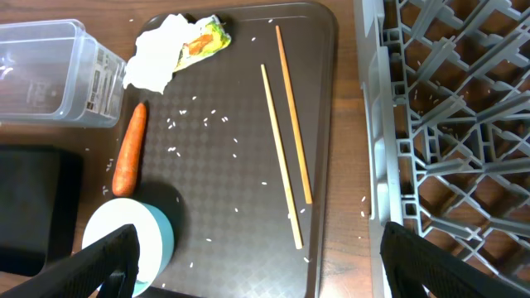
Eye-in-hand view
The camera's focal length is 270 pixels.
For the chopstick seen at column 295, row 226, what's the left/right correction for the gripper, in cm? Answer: right: 3.8 centimeters
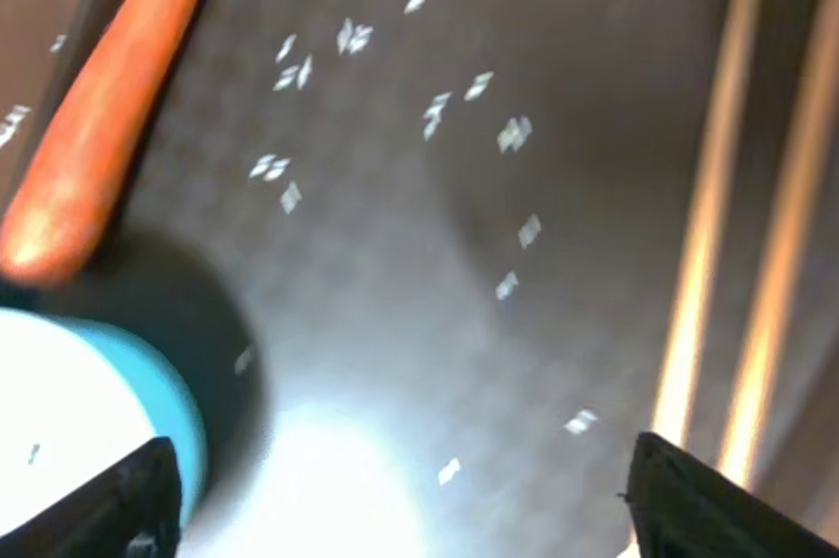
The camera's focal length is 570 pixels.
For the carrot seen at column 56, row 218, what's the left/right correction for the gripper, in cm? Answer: left: 12.2 centimeters
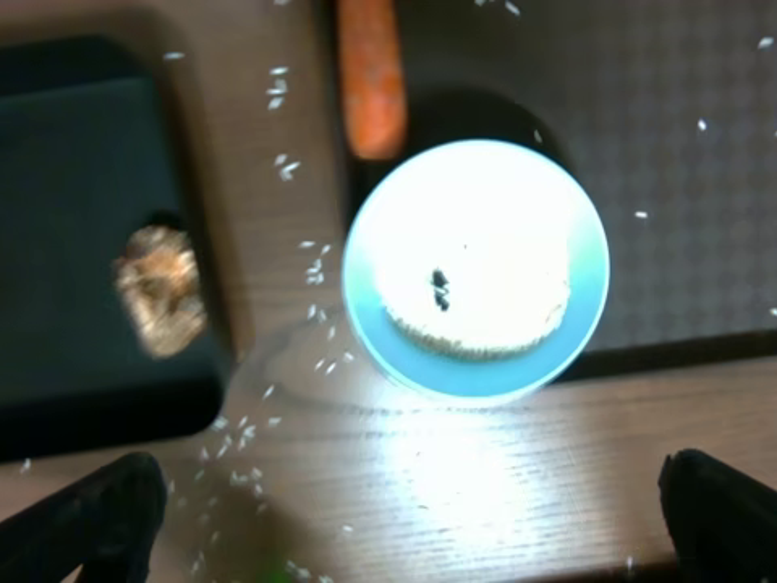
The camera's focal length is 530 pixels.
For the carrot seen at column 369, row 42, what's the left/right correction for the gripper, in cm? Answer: left: 2.0 centimeters
